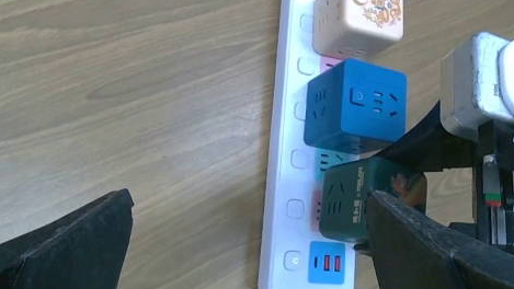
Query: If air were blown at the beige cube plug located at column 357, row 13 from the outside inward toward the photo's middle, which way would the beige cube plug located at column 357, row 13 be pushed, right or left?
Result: left
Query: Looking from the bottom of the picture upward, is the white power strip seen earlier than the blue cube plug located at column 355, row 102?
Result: yes
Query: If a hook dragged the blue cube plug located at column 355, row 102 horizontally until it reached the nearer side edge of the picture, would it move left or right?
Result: right
